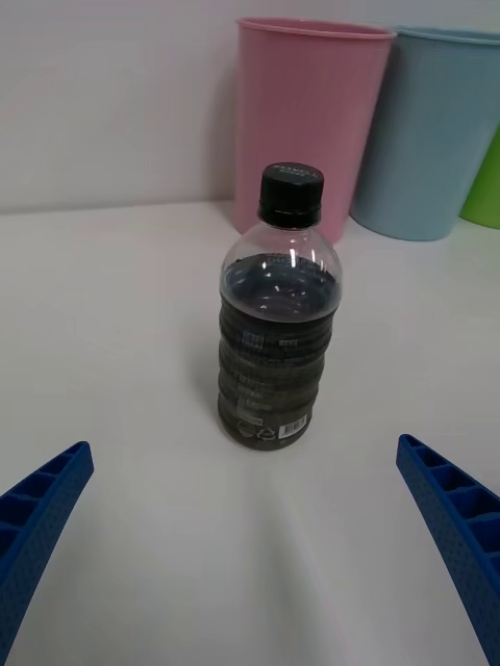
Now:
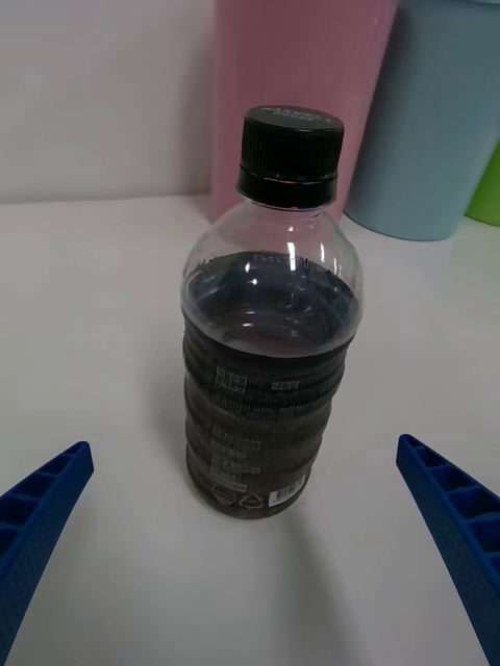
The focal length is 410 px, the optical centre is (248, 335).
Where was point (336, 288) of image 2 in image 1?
[323, 279]
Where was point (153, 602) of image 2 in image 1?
[197, 496]
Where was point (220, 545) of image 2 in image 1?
[243, 464]
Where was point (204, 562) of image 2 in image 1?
[232, 474]
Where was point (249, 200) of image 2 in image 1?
[265, 223]
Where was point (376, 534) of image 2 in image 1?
[358, 461]
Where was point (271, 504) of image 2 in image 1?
[280, 436]
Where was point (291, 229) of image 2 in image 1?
[292, 241]
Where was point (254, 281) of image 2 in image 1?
[269, 274]
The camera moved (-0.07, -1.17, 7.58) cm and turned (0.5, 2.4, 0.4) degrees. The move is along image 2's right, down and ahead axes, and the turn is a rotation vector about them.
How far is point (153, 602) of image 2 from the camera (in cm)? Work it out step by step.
Match in image 1: (197, 496)
Lens distortion: small
Corrected for the turn = (197, 496) rotated by (-0.5, -2.4, -0.4) degrees = (180, 502)
Parallax in y = 502 - 602 = -100 px
Pixels from centre = 502 - 335 = 167 px
Depth = (focal length * move down - pixels from centre * move ahead) / parallax = (410 * (-1.17) - 167 * 7.58) / (-100) = (-479.7 - 1265.86) / (-100) = -1745.56 / (-100) = 17.5 cm
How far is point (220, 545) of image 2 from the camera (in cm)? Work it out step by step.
Match in image 1: (243, 464)
Lens distortion: small
Corrected for the turn = (243, 464) rotated by (-0.5, -2.4, -0.4) degrees = (227, 468)
Parallax in y = 468 - 545 = -77 px
Pixels from centre = 468 - 335 = 133 px
Depth = (focal length * move down - pixels from centre * move ahead) / parallax = (410 * (-1.17) - 133 * 7.58) / (-77) = (-479.7 - 1008.14) / (-77) = -1487.84 / (-77) = 19.3 cm
